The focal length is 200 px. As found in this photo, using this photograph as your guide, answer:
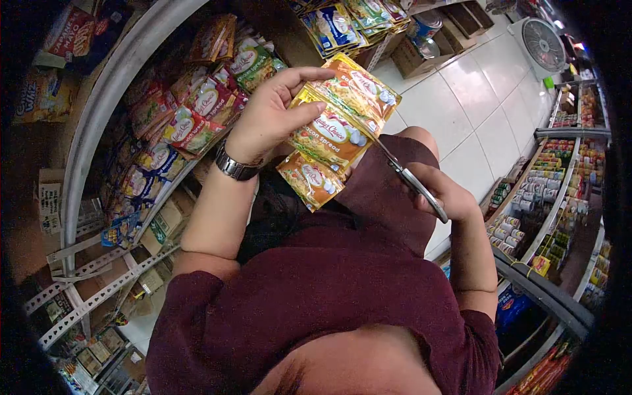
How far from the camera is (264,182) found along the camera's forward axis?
1.373ft

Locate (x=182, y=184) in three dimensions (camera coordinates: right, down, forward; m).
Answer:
(-0.400, -0.031, 0.543)

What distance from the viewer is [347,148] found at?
243mm

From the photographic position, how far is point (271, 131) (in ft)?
0.63

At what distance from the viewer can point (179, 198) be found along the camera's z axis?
1.812ft

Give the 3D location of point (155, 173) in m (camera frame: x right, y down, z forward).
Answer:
(-0.387, -0.052, 0.393)

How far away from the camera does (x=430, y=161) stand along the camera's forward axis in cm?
39.5

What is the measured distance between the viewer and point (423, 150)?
397 millimetres

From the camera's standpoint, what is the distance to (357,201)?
36.9 cm

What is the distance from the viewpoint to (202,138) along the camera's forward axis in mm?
377

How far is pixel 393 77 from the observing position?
0.80 m

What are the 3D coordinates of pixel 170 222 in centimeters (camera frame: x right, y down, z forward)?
(-47.1, 9.5, 55.5)

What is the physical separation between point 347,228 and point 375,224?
5.2 cm
